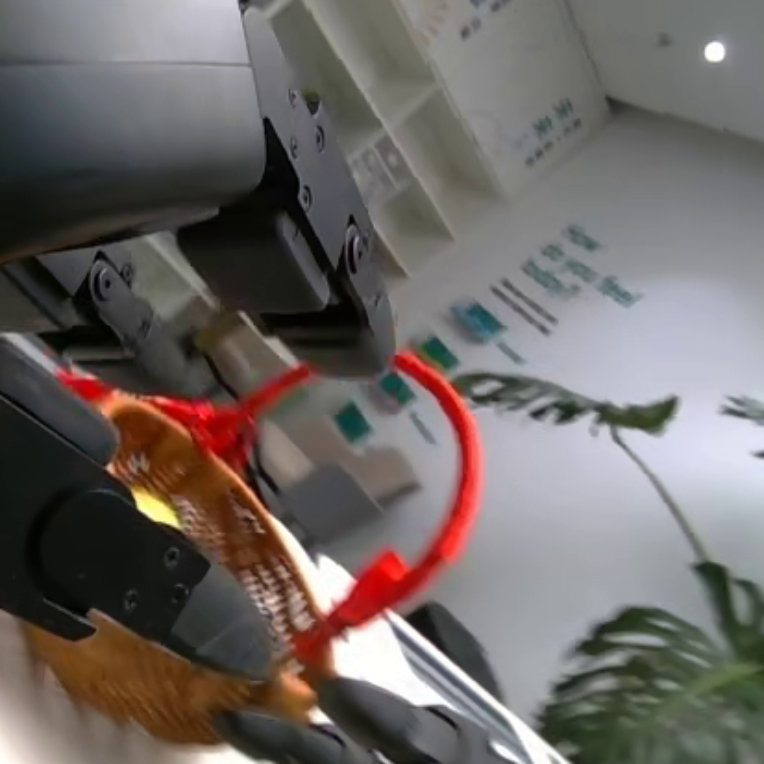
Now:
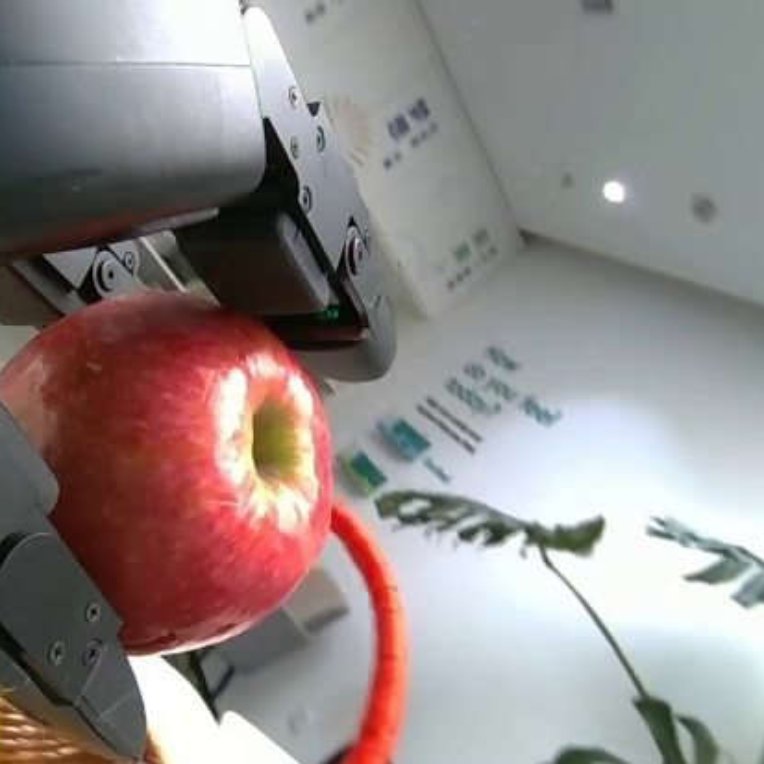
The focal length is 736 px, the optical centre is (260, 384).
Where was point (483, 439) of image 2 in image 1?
[559, 321]
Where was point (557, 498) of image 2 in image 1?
[633, 379]
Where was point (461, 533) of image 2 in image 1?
[532, 412]
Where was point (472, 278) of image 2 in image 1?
[553, 153]
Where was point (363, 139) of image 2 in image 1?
[438, 7]
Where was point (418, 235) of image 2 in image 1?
[497, 109]
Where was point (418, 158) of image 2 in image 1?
[499, 24]
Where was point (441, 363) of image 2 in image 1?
[517, 244]
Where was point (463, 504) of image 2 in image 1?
[535, 384]
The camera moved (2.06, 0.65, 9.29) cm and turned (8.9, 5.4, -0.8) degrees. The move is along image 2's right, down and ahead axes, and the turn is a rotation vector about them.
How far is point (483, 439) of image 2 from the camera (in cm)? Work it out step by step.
Same point in image 1: (559, 321)
Lens distortion: small
Without the rotation = (559, 321) rotated by (-8.9, -5.4, 0.8) degrees = (481, 439)
Shift in x = 481 - 483 = -2 px, too small to triangulate
Depth ~ 351.0 cm
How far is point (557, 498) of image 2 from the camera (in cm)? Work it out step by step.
Same point in image 1: (633, 379)
Lens distortion: small
Without the rotation = (633, 379) rotated by (-8.9, -5.4, 0.8) degrees = (552, 497)
Shift in x = 552 - 557 = -5 px, too small to triangulate
Depth ~ 307.6 cm
